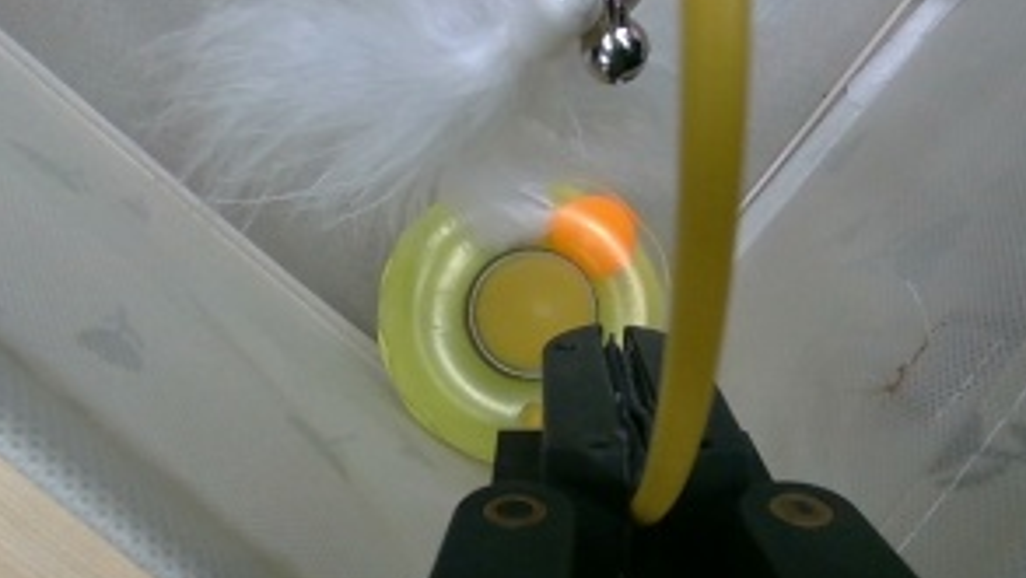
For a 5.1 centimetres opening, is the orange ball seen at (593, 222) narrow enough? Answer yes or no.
yes
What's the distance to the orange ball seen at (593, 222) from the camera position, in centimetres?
21.4
